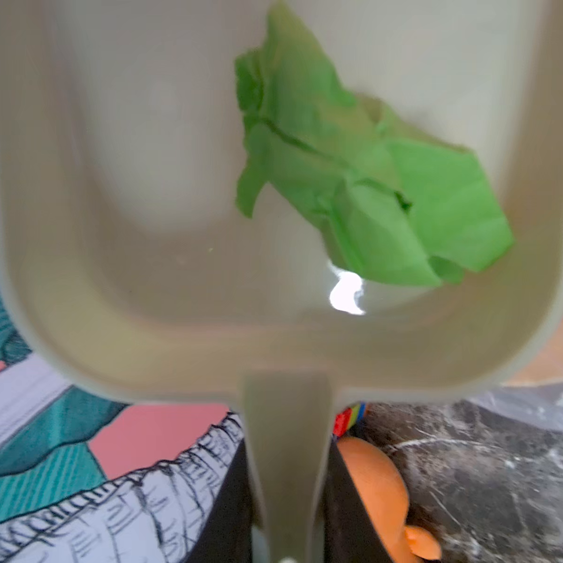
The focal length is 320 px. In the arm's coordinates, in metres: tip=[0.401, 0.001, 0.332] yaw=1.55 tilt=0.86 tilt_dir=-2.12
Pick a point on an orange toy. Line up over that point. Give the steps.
Orange toy: at (410, 542)
Going straight down, the gripper lands at: (505, 308)
Gap right in the picture ≈ -0.084 m
Gap up in the picture ≈ -0.281 m
Picture right, in the arm's axes = (cos(yaw), sin(yaw)) = (cos(1.55), sin(1.55)) = (0.021, 1.000)
Picture up, in the arm's axes = (-sin(yaw), cos(yaw)) = (-1.000, 0.021)
Move = gap right · picture right + gap up · picture up = -0.084 · (0.021, 1.000) + (-0.281) · (-1.000, 0.021) = (0.279, -0.090) m
Goal = tip + move = (0.401, 0.001) + (0.279, -0.090) = (0.680, -0.089) m
Length of the move = √(0.279² + (-0.090)²) = 0.293 m
Lined up to begin with (within 0.02 m)? 0.293 ≥ 0.02, so no
